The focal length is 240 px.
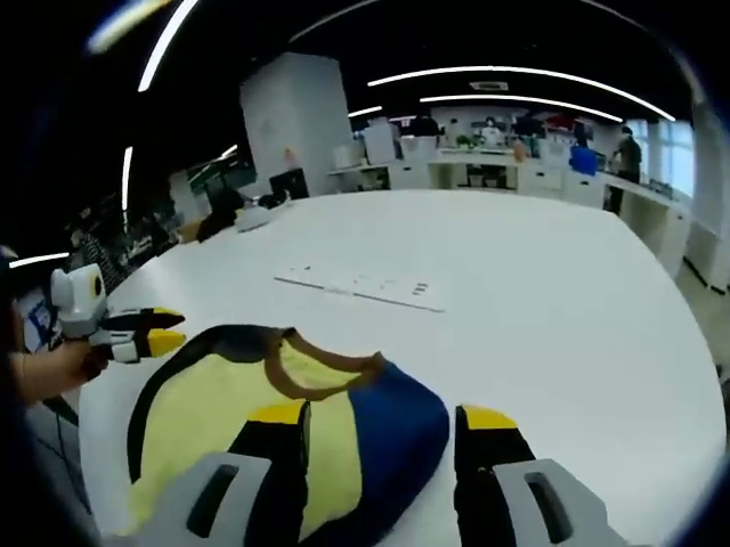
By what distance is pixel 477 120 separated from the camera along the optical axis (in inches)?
158.09

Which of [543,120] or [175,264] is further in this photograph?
[543,120]

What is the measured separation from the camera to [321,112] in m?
2.56

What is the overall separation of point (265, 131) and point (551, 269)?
3.66m

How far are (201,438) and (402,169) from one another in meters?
2.39

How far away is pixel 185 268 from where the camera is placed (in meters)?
0.62

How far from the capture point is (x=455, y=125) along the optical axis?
428.6cm

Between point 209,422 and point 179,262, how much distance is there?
2.813ft

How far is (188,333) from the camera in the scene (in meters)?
0.31

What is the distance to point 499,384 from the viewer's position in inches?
6.91

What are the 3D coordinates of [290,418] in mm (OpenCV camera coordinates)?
(-33, 48, 79)

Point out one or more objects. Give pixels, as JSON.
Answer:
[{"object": "blue shoulder", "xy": [382, 426]}]

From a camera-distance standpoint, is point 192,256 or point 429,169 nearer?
point 192,256

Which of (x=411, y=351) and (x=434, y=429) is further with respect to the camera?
(x=411, y=351)

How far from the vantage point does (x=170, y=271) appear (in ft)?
2.13

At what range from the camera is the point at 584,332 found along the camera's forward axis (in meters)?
0.19

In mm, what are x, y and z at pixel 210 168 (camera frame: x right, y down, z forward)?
(-3627, -2747, 3803)

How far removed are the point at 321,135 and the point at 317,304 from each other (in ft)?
10.65
